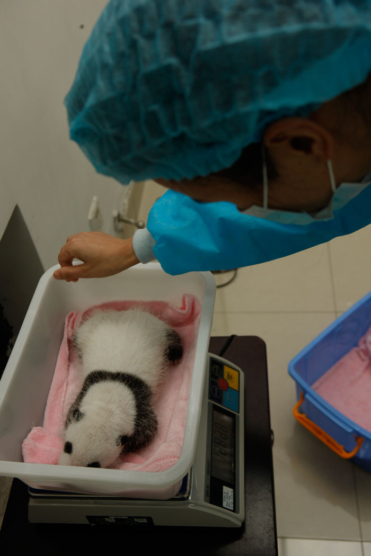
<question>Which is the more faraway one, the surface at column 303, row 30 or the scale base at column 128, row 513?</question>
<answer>the scale base at column 128, row 513</answer>
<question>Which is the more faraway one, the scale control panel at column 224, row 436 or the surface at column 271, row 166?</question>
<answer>the scale control panel at column 224, row 436</answer>
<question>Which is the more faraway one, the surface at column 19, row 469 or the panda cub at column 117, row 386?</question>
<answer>the panda cub at column 117, row 386</answer>
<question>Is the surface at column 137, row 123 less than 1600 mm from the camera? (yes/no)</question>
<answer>yes</answer>
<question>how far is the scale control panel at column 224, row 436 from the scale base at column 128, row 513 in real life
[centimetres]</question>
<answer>around 19.1 cm</answer>
